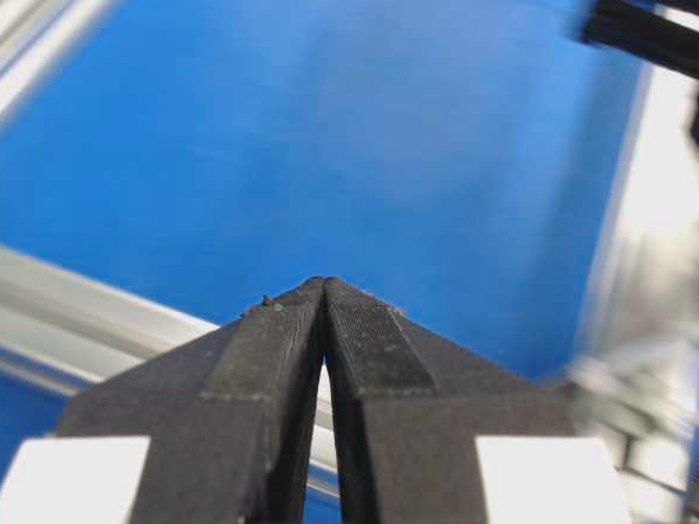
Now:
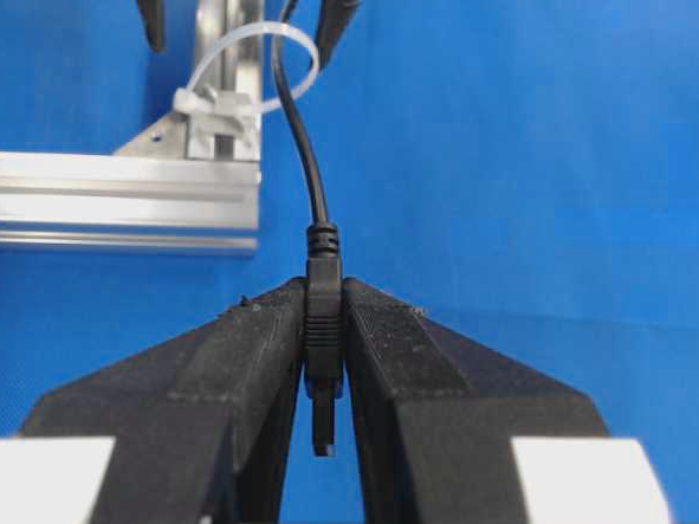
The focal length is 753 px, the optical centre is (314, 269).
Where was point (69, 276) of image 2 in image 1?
out of view
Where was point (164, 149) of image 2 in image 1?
hidden
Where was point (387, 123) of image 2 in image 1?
out of view
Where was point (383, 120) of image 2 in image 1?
out of view
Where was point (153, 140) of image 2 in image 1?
hidden
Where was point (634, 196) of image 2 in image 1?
out of view
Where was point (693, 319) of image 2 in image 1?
out of view
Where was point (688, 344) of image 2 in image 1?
out of view
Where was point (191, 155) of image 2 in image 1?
hidden
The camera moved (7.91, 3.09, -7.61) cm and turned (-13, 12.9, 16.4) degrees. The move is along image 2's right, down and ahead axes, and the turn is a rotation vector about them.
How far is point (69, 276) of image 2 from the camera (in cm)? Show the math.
Match in image 1: out of view, so can't triangulate
Estimated depth ≈ 30.2 cm
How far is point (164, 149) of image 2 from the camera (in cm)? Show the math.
Match in image 1: hidden, so can't triangulate
Estimated depth ≈ 30.6 cm
